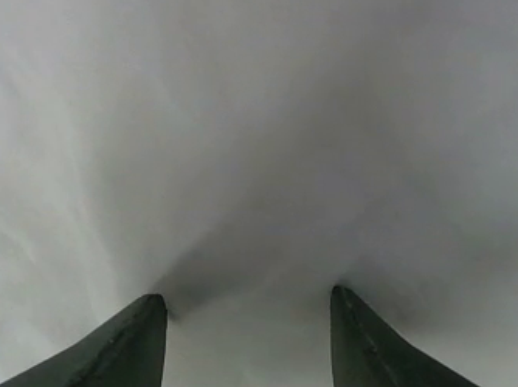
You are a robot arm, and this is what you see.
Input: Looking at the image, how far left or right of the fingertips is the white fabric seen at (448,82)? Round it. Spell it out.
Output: Right four centimetres
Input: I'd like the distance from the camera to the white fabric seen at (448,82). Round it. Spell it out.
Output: Twelve centimetres
